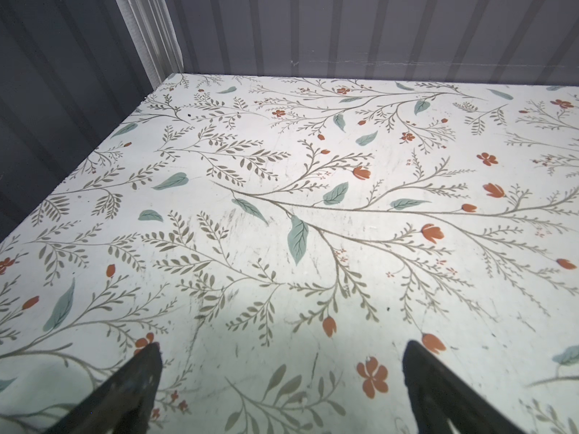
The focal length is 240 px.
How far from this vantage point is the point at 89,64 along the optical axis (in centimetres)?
28.9

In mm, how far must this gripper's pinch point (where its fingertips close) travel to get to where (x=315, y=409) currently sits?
49

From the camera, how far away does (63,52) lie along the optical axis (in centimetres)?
25.9

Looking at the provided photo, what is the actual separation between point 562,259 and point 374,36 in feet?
1.046

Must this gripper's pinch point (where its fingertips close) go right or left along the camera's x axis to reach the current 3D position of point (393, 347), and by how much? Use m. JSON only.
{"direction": "right", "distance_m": 0.061}

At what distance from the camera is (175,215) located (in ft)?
0.649

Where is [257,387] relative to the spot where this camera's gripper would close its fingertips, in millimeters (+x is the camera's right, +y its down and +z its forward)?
(-13, 33, 31)

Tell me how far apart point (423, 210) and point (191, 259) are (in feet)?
0.587

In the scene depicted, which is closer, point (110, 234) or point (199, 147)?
point (110, 234)

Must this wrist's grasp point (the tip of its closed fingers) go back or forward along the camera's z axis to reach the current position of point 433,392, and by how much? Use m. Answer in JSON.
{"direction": "back", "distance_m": 0.017}

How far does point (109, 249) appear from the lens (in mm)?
179

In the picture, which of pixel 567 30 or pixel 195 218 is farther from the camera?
pixel 567 30

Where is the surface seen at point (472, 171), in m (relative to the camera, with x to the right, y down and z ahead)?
(0.158, -0.037, 0.218)

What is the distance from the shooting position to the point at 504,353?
134mm

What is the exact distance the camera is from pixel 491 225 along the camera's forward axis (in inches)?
7.23

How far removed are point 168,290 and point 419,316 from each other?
0.517ft

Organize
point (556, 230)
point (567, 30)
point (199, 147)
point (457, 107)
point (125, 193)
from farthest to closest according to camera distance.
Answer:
point (567, 30) > point (457, 107) > point (199, 147) > point (125, 193) > point (556, 230)

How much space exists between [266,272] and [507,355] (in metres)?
0.140

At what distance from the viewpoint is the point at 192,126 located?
0.276m

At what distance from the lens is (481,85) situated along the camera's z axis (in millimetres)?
307

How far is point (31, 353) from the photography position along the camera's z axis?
0.138 metres

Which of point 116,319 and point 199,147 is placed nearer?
point 116,319

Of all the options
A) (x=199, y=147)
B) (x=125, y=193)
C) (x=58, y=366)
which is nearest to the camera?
(x=58, y=366)

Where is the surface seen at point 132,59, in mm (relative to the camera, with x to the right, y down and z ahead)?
(-231, -216, 347)

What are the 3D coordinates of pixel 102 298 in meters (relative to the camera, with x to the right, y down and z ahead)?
(-0.124, 0.051, 0.157)

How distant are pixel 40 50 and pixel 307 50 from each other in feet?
1.045

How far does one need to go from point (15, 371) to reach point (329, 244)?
0.200 metres
